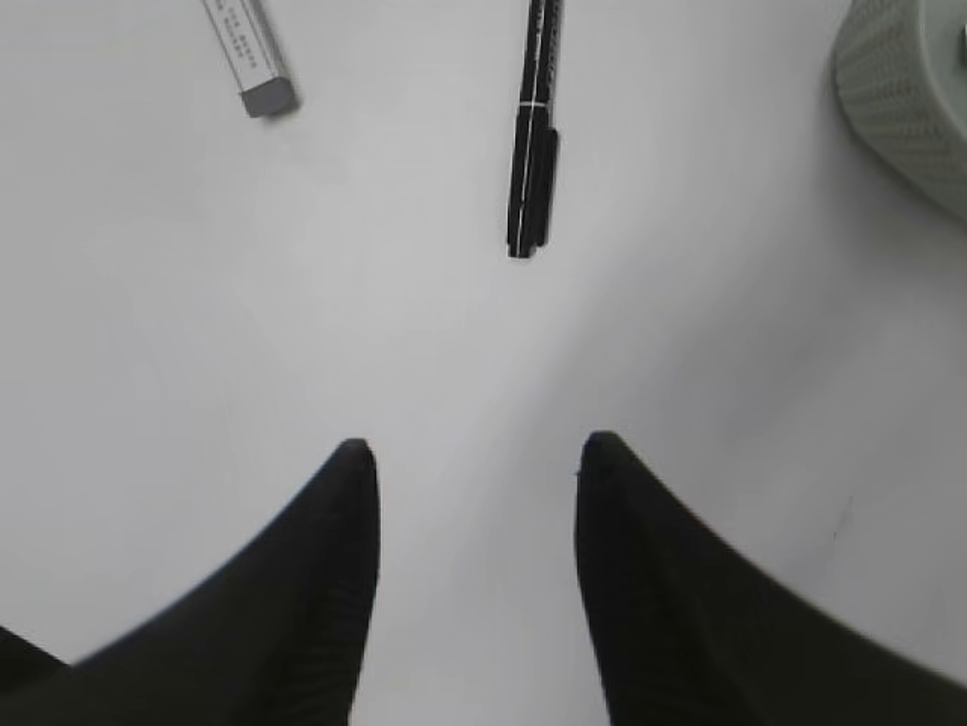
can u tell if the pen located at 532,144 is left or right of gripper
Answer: Right.
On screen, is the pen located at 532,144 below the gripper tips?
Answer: No.
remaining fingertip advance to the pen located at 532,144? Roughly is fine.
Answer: 6 inches.
